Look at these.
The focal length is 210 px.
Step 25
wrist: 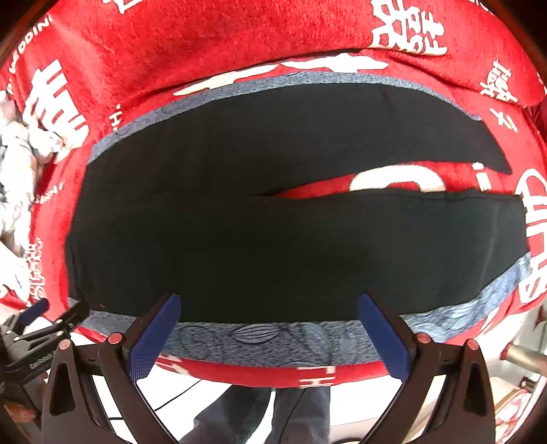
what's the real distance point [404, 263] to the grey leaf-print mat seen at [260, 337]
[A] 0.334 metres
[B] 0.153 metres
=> B
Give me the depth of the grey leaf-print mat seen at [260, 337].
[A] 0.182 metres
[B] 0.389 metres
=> A
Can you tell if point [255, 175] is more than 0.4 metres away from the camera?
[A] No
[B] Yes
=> A
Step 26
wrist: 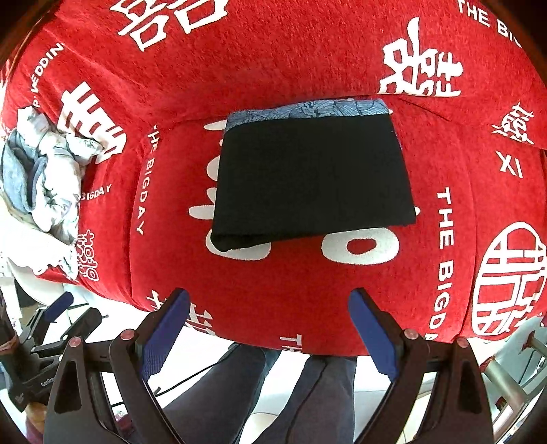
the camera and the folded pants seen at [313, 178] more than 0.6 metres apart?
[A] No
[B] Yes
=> A
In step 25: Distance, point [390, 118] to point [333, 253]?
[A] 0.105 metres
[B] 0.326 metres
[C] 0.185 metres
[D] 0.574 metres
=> C
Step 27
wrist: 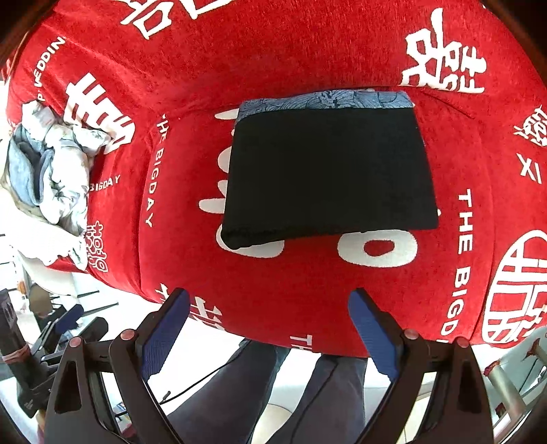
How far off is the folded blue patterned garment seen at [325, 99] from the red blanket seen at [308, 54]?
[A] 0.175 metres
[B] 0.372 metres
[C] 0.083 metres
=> C
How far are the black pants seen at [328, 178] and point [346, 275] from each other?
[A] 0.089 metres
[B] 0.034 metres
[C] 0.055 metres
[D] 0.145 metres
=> D
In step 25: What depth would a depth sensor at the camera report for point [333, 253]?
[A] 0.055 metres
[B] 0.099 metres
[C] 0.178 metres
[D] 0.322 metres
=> C
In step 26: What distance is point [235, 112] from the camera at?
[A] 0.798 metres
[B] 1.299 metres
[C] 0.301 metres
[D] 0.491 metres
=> C
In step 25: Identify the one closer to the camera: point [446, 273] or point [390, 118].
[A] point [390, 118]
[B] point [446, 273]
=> B
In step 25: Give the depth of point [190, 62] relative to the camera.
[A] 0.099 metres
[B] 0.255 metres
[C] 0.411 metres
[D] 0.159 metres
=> B
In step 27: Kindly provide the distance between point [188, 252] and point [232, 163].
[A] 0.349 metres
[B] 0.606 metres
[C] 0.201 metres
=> C
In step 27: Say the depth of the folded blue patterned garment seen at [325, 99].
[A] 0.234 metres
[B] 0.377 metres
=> A
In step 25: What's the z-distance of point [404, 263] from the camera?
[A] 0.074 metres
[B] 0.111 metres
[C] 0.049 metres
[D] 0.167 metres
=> D
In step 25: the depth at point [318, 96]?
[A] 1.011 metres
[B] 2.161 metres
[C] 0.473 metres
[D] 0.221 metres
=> D
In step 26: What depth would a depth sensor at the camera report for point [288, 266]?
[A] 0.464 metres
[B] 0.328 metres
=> B
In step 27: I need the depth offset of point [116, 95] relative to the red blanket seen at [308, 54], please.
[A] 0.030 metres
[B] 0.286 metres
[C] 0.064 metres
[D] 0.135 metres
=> D
